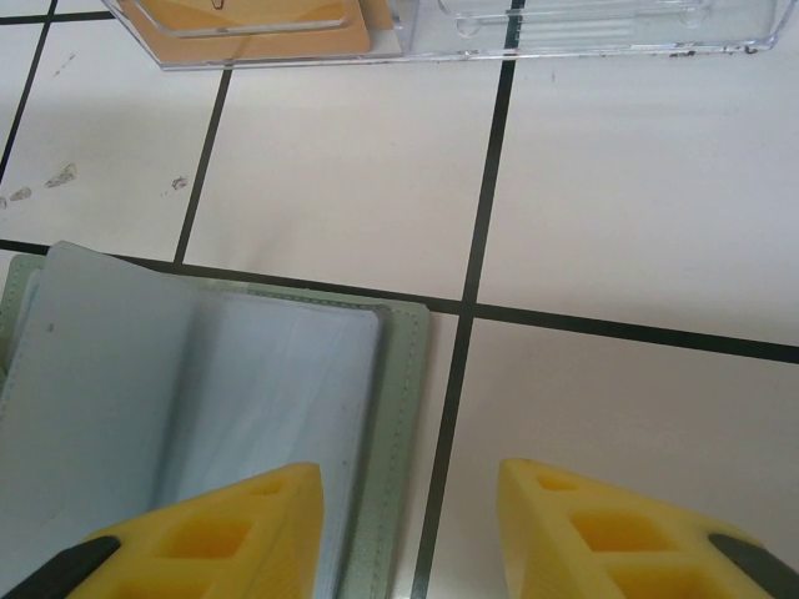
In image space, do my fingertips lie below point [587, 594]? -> no
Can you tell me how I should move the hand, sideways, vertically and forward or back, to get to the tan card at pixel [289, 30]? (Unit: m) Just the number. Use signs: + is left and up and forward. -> [+0.039, +0.081, +0.117]
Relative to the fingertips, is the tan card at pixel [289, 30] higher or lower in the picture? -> higher
